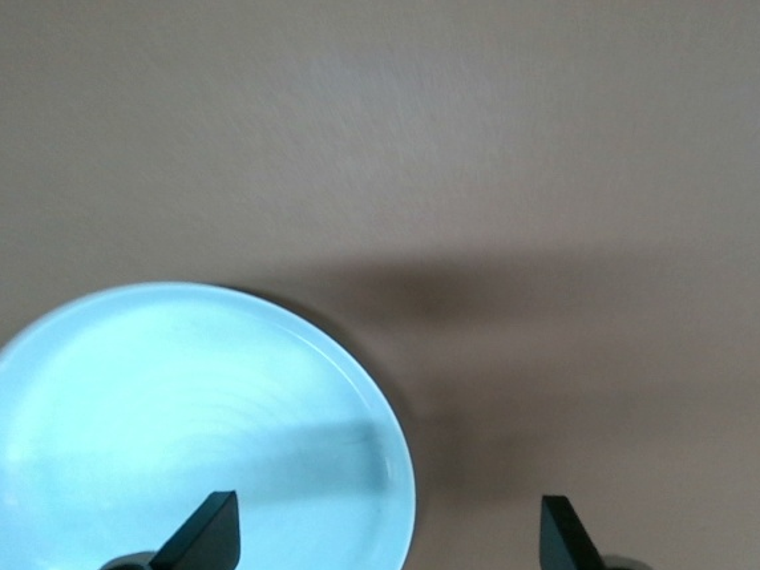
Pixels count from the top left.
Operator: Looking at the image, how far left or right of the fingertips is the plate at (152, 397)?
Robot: left: 10.7 cm
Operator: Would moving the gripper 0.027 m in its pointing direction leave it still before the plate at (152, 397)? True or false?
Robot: true
